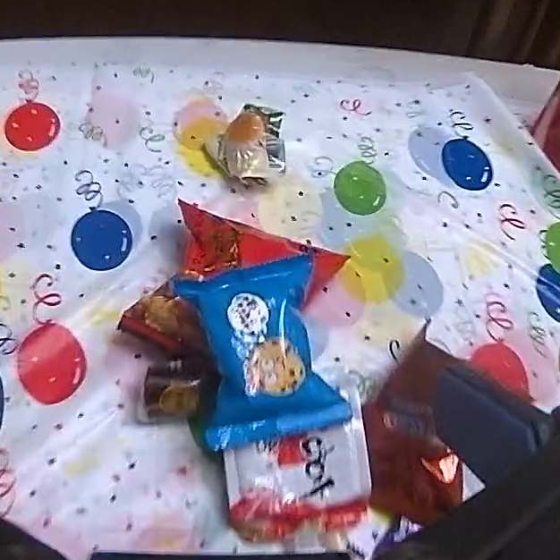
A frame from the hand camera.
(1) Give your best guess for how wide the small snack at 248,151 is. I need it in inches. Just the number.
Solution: 2.0
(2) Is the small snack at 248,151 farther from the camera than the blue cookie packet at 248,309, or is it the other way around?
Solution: small snack
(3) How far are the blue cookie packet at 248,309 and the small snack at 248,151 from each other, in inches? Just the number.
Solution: 5.8
